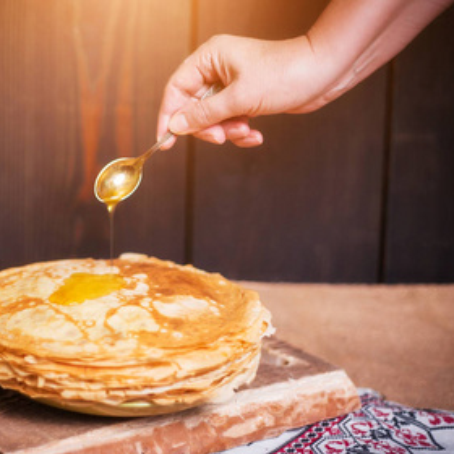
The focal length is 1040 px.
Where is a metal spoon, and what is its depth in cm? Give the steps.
Location: (128, 171)
Edges: (99, 200), (219, 85)
Apparent size = sqrt((219 - 99)^2 + (200 - 85)^2) = 166 px
True size: about 13.0 cm
Distance from the camera = focal length * true size / apparent size = 1040 * 13.0 / 166 = 81.4 cm
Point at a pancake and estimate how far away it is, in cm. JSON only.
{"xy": [112, 333], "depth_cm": 64.4}
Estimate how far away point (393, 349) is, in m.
0.896
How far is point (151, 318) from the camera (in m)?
0.660
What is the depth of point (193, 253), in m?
1.030
